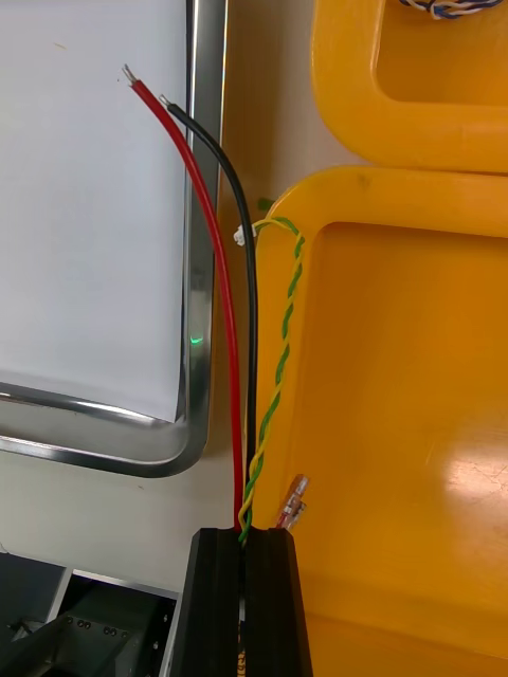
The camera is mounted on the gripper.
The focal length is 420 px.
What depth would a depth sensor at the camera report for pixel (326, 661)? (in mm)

266mm

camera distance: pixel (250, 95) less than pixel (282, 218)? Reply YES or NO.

NO

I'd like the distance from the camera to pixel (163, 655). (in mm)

553mm

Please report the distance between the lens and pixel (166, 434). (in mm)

228mm

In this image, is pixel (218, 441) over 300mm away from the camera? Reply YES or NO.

NO

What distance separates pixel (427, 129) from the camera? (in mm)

104mm

